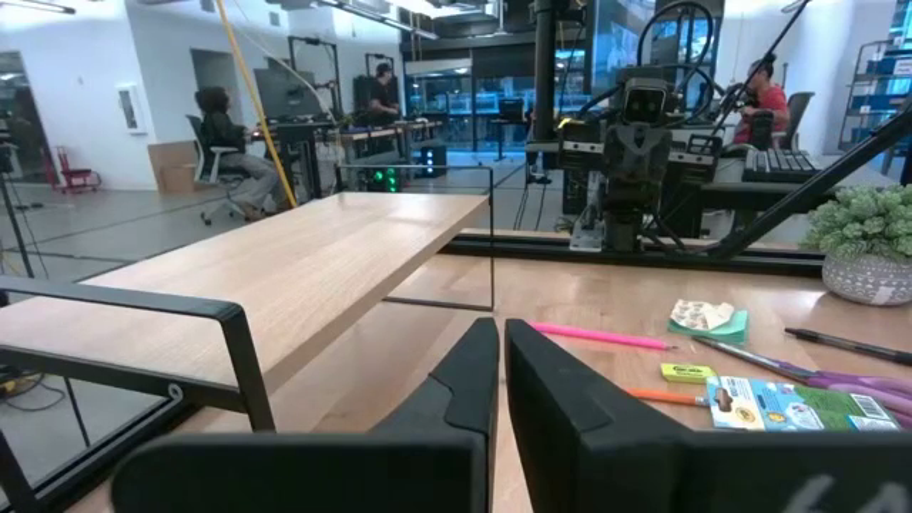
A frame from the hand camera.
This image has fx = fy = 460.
Of the left or right border of the picture, which does the yellow eraser at pixel 681,372 sit away from?

left

Which way must the camera pan, right or left, for the yellow eraser at pixel 681,372 to arrive at the middle of the frame?

right

